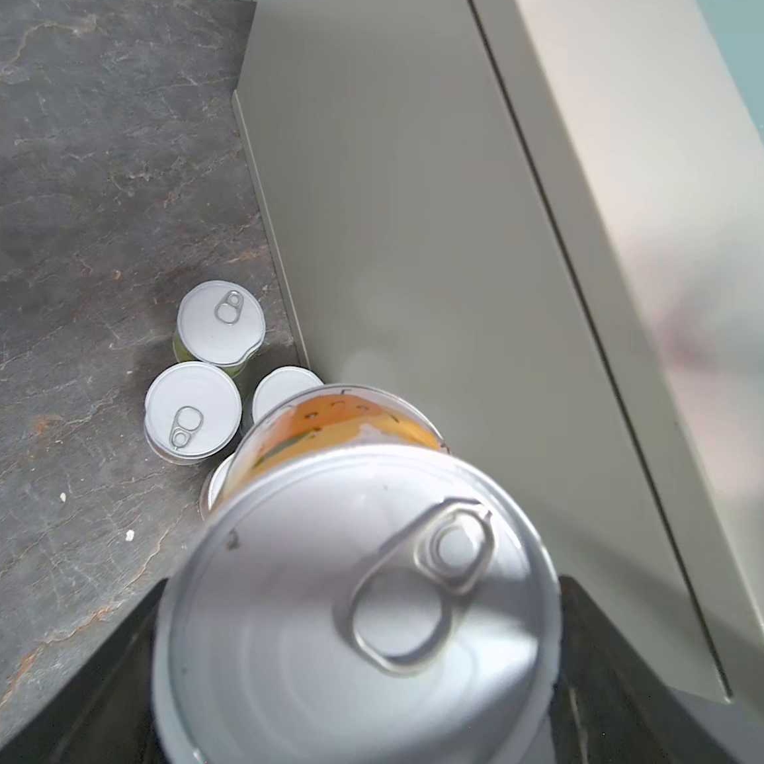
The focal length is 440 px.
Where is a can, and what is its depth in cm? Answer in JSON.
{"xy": [362, 622], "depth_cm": 7.7}
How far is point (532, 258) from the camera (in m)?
0.209
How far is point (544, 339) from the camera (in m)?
0.211
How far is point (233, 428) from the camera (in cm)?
37.3
